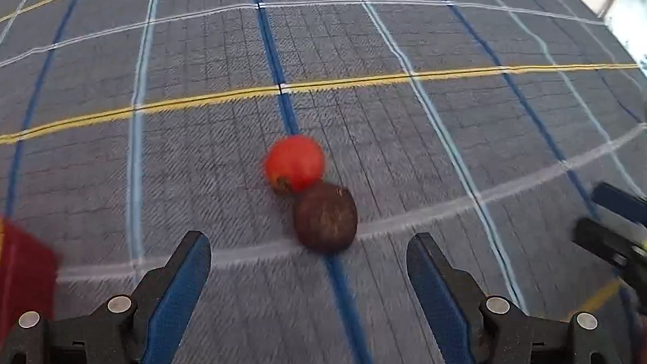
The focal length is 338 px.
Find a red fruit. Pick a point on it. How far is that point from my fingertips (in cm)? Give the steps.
Where the fingertips would meet: at (306, 235), depth ≈ 13.1 cm
Red fruit: at (293, 162), depth ≈ 17.4 cm
Ahead = object depth - fingertip depth = 17.4 - 13.1 = 4.3 cm
Right of the fingertips ≈ -0.7 cm
Down from the fingertips ≈ -2.7 cm
Straight-line distance = √(ahead² + right² + down²) = √(4.3² + (-0.7)² + (-2.7)²) = 5.1 cm
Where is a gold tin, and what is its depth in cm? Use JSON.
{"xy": [26, 258], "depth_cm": 12.0}
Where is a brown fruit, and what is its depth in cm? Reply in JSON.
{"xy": [325, 224], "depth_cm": 16.0}
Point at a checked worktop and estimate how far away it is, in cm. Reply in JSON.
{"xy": [416, 39], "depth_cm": 28.4}
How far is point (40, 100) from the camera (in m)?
0.212
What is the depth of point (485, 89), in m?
0.259
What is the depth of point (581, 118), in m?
0.257
